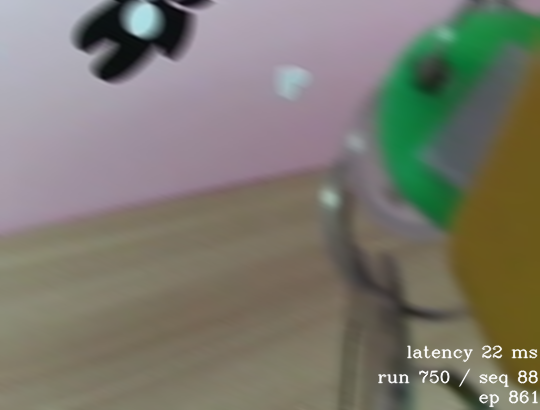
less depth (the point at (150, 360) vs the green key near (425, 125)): the green key near (425, 125)
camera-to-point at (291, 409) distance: 42.2 cm
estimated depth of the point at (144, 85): 56.9 cm
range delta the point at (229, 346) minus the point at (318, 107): -22.0 cm
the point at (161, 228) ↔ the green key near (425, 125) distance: 54.2 cm
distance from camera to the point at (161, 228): 58.7 cm
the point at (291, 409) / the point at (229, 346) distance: 7.2 cm
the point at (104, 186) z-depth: 59.4 cm
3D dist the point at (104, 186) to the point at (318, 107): 24.5 cm
